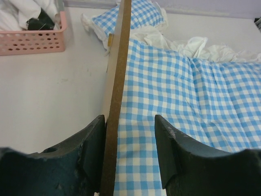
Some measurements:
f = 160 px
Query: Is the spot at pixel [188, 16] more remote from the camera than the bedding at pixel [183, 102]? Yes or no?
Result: yes
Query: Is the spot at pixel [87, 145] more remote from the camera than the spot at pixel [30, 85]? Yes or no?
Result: no
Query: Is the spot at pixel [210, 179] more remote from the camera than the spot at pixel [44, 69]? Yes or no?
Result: no
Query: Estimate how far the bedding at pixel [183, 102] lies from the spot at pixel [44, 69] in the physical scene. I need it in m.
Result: about 0.350 meters
